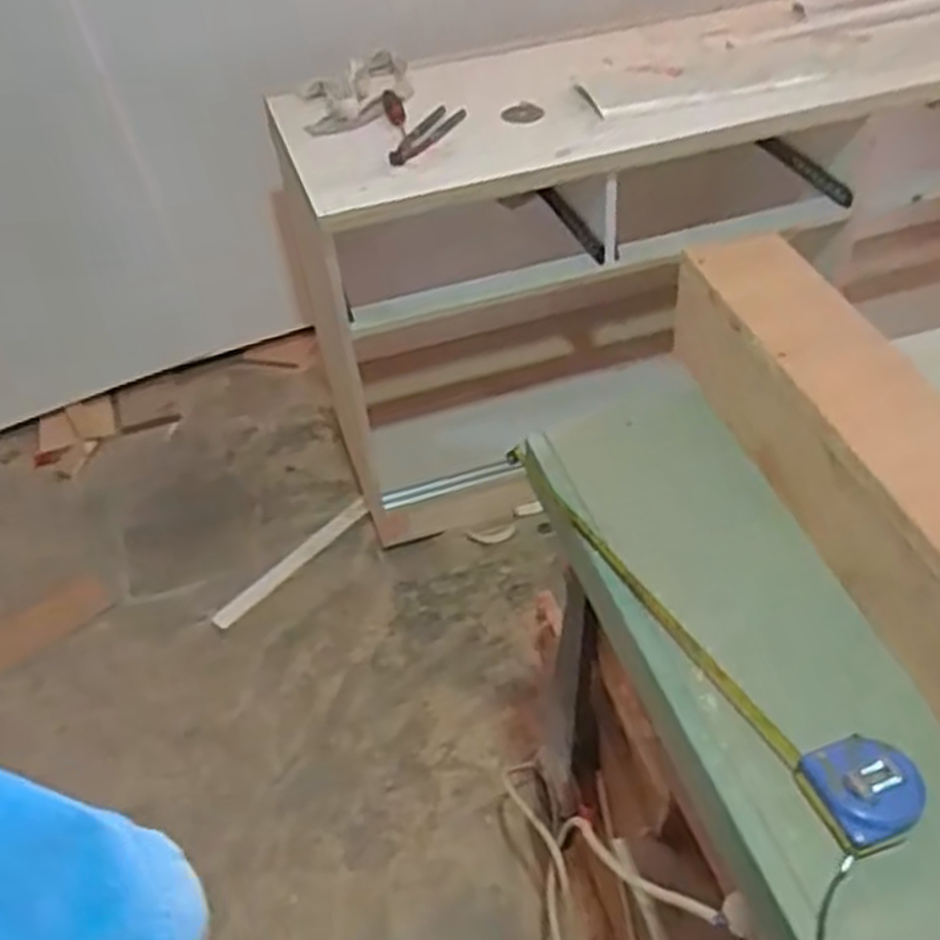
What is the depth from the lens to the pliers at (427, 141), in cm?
167.5
